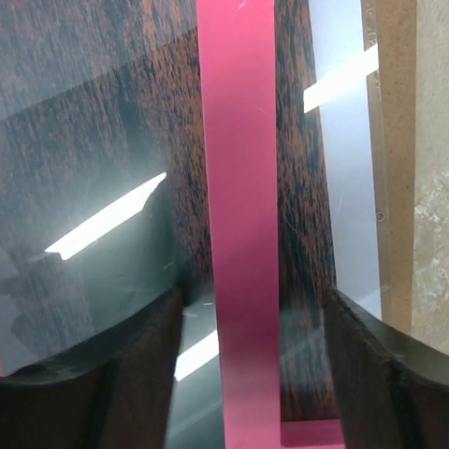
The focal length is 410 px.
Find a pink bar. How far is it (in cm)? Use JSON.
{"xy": [236, 22], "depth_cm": 10.8}
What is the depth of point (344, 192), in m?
0.14
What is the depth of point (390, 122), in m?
0.14
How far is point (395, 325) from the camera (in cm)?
16.0
